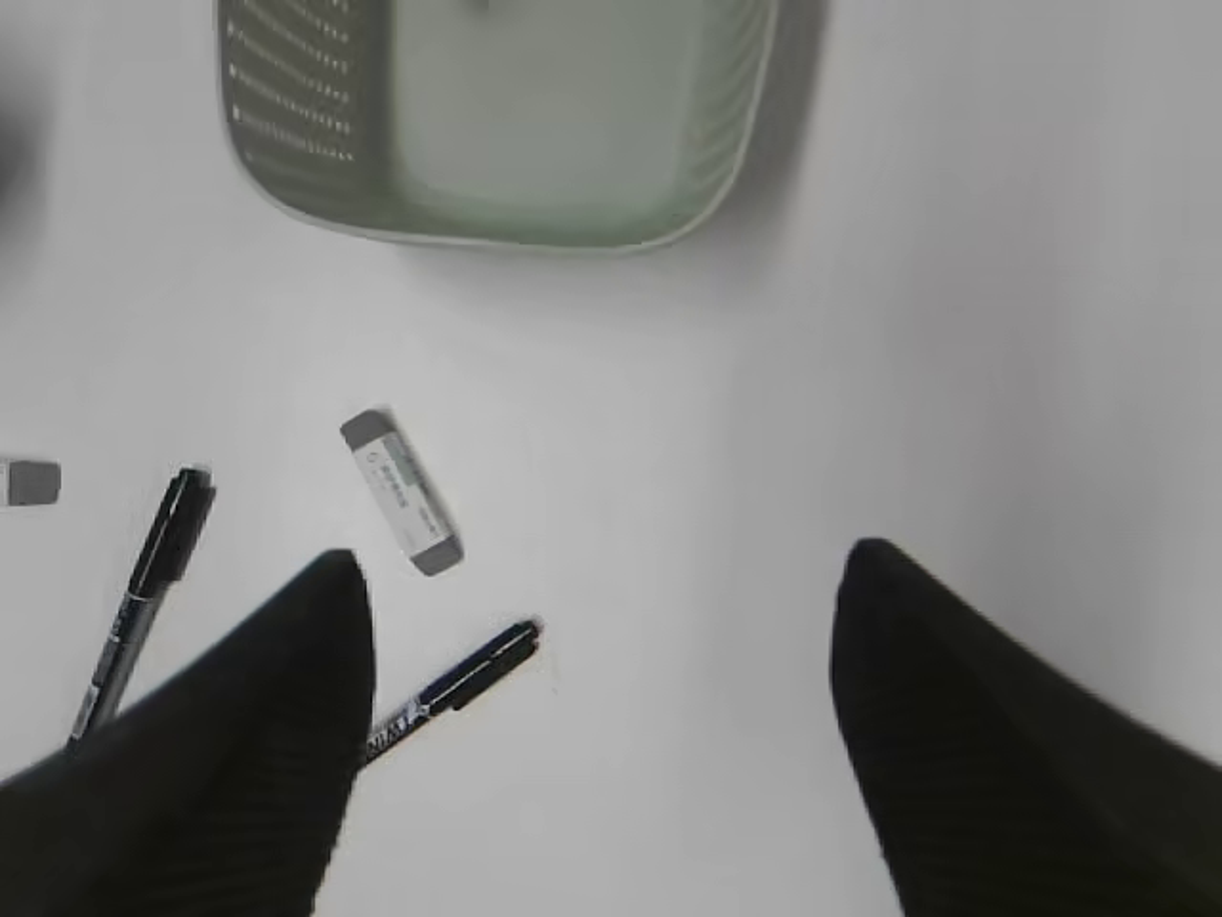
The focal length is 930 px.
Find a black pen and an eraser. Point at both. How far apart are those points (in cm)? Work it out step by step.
Black pen: at (188, 497), depth ≈ 34.1 cm
Eraser: at (426, 535), depth ≈ 34.0 cm
Gap in the image plane ≈ 8.7 cm
Depth gap = 34.1 - 34.0 = 0.1 cm
Straight-line distance = √(gap in the image plane² + depth gap²) = √(8.7² + 0.1²) = 8.7 cm
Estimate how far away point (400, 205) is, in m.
0.337
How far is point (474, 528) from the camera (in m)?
0.350
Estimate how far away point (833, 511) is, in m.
0.347
